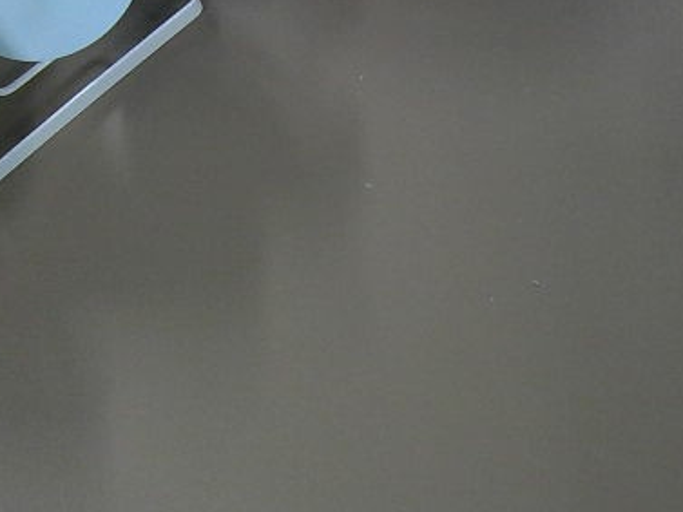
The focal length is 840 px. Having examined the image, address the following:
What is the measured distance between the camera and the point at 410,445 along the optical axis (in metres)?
0.385

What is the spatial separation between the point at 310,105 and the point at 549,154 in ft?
0.380

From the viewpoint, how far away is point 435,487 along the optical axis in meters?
0.382

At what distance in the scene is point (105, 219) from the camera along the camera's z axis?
1.312 ft

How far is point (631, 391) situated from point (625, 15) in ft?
0.591

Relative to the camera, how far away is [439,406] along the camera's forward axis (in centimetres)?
38.6

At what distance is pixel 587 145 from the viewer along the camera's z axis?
39.7cm

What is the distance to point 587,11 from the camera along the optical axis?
1.325 ft

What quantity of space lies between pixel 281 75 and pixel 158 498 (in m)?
0.205

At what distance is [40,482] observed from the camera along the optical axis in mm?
388

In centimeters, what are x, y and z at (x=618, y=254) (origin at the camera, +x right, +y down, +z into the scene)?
(13.0, -0.1, 39.1)

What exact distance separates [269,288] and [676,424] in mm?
199

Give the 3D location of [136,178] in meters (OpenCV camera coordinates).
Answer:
(-0.096, -0.037, 0.402)

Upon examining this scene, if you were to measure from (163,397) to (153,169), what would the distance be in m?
0.107

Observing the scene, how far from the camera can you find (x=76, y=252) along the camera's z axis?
1.308ft

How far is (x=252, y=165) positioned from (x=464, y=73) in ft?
0.361

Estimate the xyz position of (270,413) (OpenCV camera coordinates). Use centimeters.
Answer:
(-3.2, 7.3, 38.8)

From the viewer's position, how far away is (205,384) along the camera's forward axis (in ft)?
1.281
